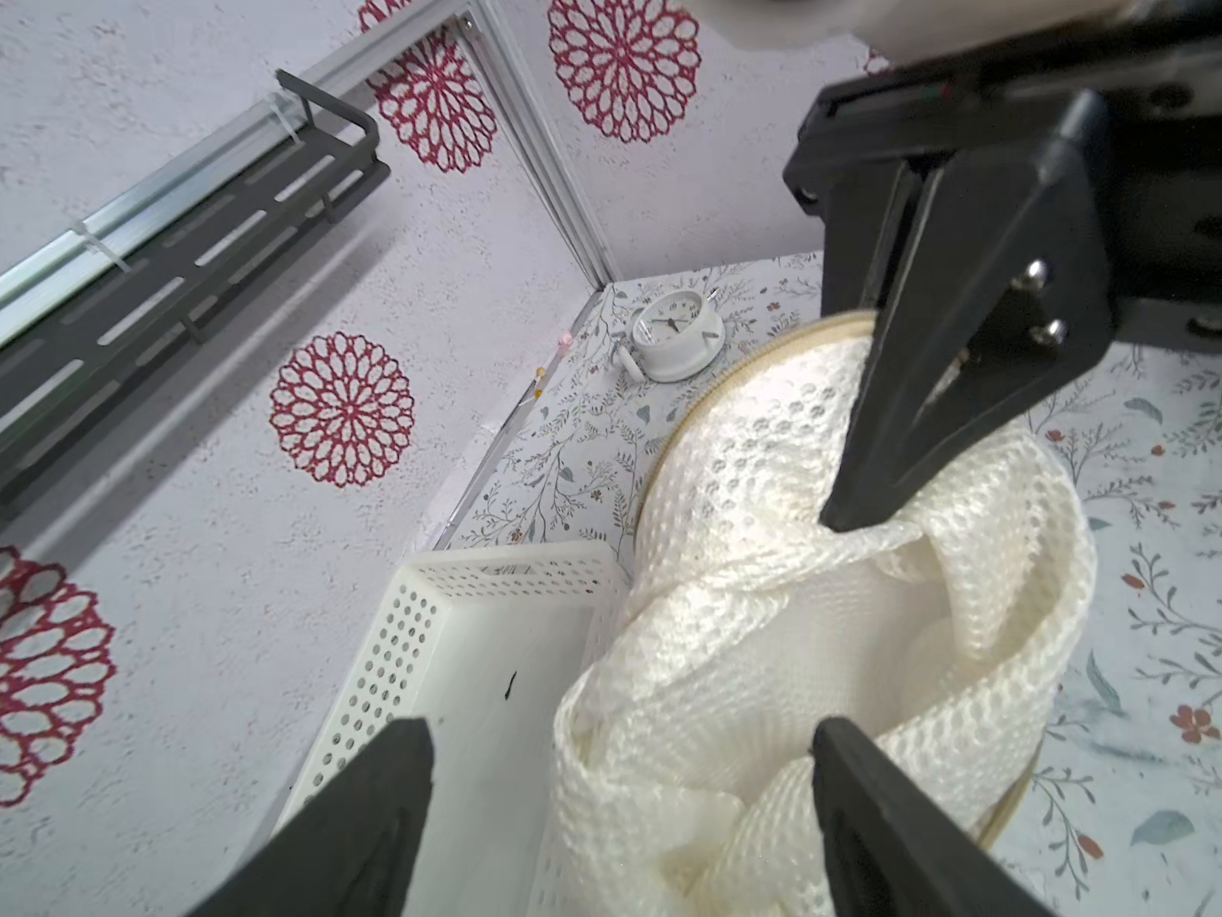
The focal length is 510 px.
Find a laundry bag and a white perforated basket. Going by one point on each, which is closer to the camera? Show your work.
Laundry bag: pixel (987, 545), depth ≈ 13.1 cm
White perforated basket: pixel (493, 622), depth ≈ 53.0 cm
Depths: 13.1 < 53.0
Closer: laundry bag
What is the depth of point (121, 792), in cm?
46.5
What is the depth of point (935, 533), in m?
0.13
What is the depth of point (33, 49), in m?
0.38
